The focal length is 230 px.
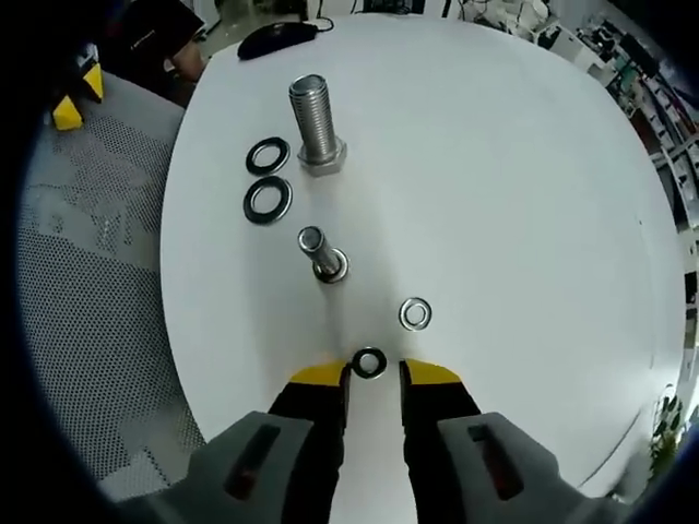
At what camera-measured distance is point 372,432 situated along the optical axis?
11.5cm

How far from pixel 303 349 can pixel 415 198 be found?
11.8 cm

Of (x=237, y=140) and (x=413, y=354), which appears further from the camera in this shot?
(x=237, y=140)

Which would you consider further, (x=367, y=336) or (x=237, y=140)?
(x=237, y=140)

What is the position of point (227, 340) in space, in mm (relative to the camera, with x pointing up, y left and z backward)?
(-51, 88, -125)

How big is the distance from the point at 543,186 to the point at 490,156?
0.058 metres

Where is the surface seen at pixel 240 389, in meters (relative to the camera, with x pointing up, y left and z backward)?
(-0.084, 0.080, -0.119)

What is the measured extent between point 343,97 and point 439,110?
0.277ft

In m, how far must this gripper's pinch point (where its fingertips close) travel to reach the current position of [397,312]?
0.027

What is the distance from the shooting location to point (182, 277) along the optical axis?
5.23 inches

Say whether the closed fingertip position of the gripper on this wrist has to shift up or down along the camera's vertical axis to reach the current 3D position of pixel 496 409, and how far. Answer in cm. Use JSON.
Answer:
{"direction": "down", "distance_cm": 4.8}

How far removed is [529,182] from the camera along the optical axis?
0.149 m

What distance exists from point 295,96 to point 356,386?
158 mm

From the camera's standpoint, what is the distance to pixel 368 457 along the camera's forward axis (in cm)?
11.1

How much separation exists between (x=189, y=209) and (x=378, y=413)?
7.97 inches

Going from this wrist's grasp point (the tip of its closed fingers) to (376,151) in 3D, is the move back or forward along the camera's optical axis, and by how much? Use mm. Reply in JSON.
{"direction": "forward", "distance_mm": 23}

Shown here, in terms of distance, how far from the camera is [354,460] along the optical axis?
0.110 m

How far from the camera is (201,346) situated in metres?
0.124

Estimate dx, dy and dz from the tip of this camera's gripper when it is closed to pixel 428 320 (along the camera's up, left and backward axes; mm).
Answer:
(21, -27, -1)

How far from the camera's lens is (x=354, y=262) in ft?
0.444

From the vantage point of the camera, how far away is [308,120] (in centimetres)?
10.0

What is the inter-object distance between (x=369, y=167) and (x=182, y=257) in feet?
0.506

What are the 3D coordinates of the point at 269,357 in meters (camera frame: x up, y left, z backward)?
(-0.059, 0.057, -0.124)

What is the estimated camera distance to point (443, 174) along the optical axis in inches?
5.81
